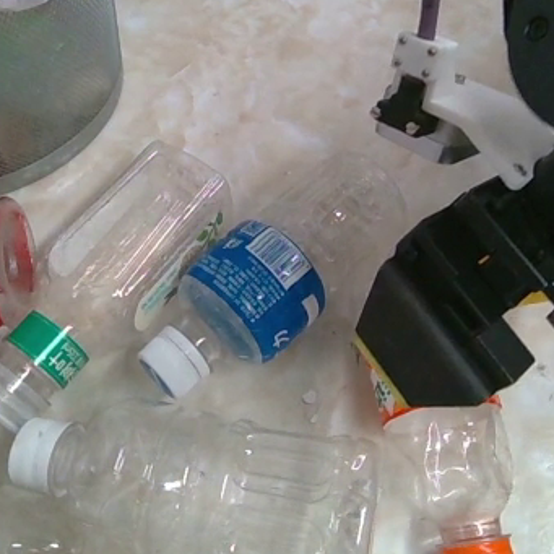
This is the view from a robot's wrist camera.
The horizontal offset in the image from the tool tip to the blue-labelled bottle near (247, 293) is 1.6 cm left.
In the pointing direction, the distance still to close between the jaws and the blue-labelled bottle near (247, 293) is 18.2 cm.
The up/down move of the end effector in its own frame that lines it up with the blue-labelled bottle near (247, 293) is 10.4 cm down.
